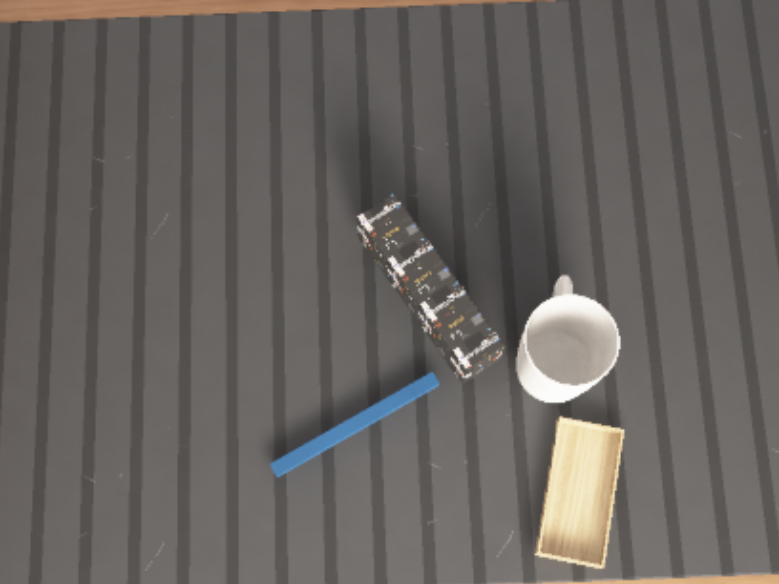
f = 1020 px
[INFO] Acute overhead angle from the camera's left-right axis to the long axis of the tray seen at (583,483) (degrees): 79
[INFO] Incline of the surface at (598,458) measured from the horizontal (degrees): 0
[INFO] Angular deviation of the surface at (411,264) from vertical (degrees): 90
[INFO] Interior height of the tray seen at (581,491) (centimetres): 1.5
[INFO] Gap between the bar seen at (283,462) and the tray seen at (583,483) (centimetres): 12.0
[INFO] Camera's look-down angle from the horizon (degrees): 73
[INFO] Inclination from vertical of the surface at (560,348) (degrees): 90
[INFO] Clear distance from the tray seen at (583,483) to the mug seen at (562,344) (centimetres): 1.6
